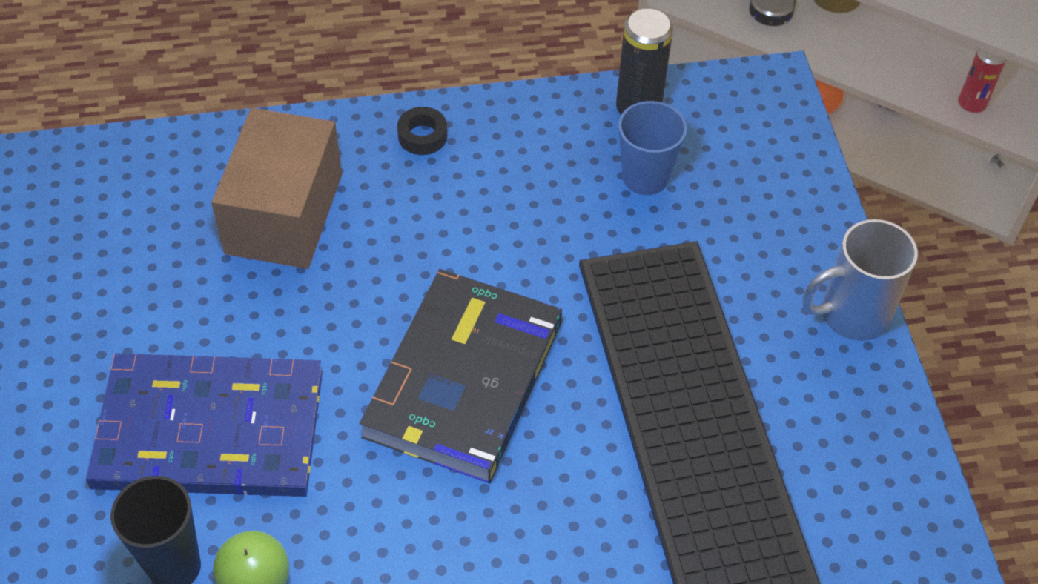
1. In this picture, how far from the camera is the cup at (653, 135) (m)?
1.58
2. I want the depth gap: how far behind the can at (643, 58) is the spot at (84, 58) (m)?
1.41
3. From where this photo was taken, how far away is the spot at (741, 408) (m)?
1.41
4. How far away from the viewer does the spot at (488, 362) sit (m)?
1.42
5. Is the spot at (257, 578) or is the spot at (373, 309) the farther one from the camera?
spot at (373, 309)
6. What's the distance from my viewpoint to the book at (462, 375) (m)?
1.41
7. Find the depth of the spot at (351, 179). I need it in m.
1.59
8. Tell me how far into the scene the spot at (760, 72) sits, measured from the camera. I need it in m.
1.69
